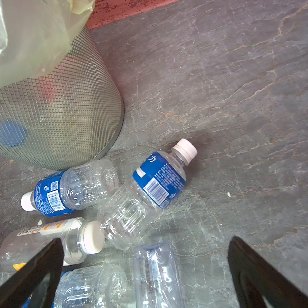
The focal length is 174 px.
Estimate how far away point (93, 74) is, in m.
0.249
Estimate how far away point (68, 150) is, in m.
0.270
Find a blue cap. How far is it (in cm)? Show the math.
Position in the image: (11, 134)
Opposite edges: (0, 124), (21, 144)
Apparent span = sqrt((21 - 0)**2 + (144 - 124)**2) = 29 px
True span ~ 3.6 cm
Distance from the camera = focal length * true span / apparent span = 174 * 3.6 / 29 = 21.6 cm
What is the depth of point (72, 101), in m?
0.231
